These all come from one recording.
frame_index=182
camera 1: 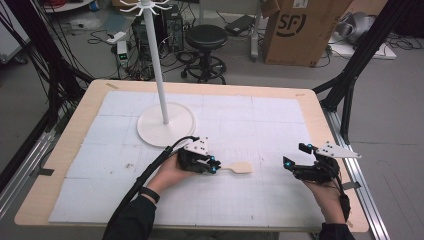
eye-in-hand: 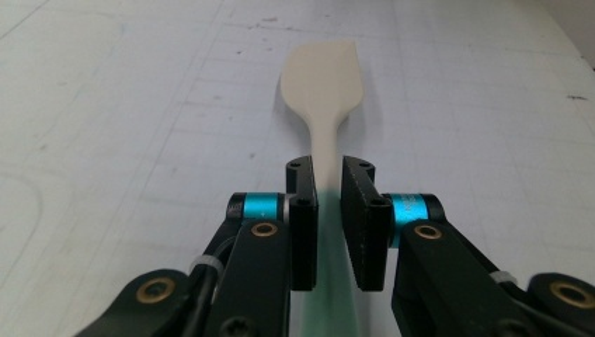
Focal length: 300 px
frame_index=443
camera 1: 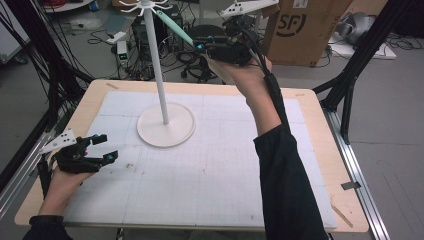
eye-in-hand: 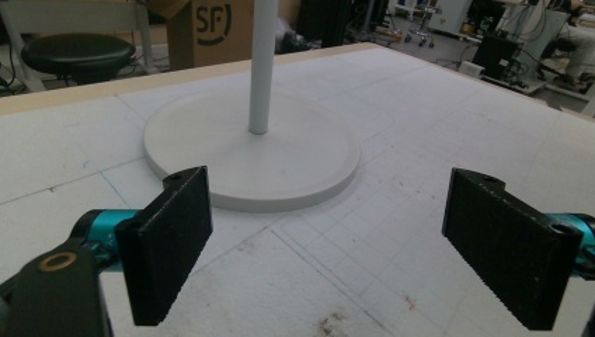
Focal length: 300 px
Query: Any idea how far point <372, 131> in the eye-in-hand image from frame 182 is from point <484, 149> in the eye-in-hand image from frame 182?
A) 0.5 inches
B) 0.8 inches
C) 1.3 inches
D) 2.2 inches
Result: D
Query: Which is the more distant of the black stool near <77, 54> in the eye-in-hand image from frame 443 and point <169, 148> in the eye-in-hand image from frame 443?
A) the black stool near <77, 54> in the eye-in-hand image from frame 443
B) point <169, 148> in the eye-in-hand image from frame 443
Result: A
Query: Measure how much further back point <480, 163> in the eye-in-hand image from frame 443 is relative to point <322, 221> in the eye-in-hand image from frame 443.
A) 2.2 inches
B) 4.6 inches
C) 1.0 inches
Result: B
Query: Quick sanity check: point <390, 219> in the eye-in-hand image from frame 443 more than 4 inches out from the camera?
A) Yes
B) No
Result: A
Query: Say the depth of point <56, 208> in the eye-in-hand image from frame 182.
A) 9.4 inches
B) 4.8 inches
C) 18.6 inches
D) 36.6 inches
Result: B
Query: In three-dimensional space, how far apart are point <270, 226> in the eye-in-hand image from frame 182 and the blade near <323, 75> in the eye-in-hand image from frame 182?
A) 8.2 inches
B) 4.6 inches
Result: B
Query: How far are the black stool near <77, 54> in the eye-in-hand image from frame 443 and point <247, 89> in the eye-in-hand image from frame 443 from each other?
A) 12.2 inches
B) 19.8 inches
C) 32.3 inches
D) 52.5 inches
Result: C
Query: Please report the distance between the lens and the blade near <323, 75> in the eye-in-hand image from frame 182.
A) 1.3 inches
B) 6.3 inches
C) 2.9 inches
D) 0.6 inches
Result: B
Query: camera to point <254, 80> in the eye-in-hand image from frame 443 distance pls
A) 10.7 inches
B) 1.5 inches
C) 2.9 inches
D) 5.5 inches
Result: A
